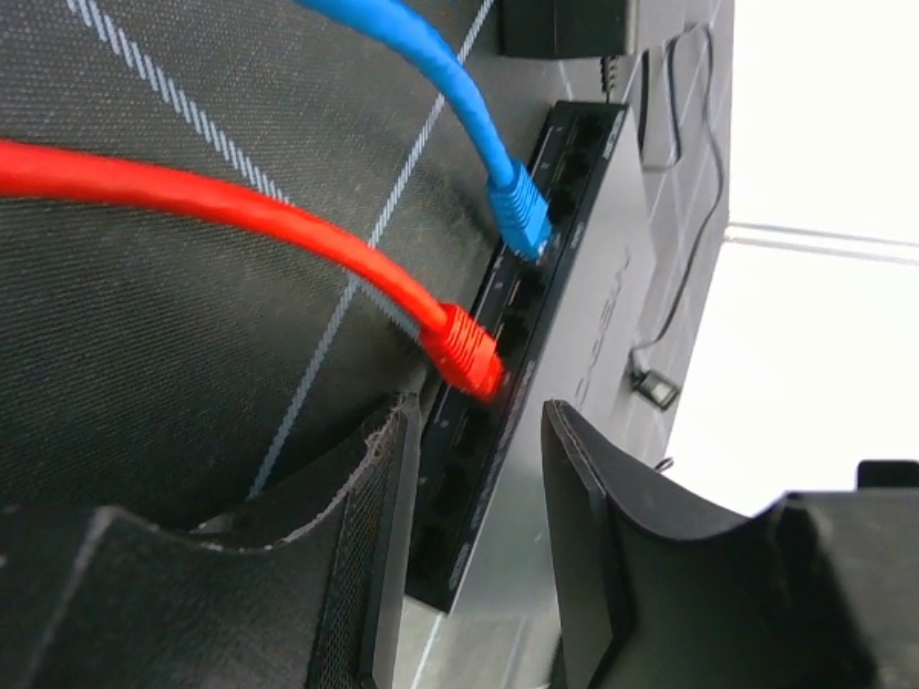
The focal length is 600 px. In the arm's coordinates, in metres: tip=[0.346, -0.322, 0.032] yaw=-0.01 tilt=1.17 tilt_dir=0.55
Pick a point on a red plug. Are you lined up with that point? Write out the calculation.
Red plug: at (464, 351)
Going straight down, the gripper lands at: (412, 401)
Offset right in the image ≈ 0.000 m
Offset up in the image ≈ 0.017 m
Image right, in the arm's axes = (cos(yaw), sin(yaw)) = (cos(-0.01), sin(-0.01)) = (1.000, -0.010)
Image up, in the arm's axes = (-sin(yaw), cos(yaw)) = (0.010, 1.000)
Move = offset right × image right + offset up × image up = 0.000 × (1.000, -0.010) + 0.017 × (0.010, 1.000) = (0.000, 0.017) m
Target = tip + move = (0.346, -0.322) + (0.000, 0.017) = (0.346, -0.305) m
Length of the move = √(0.000² + 0.017²) = 0.017 m
Lined up (within 0.02 m)? 0.017 < 0.02, so yes
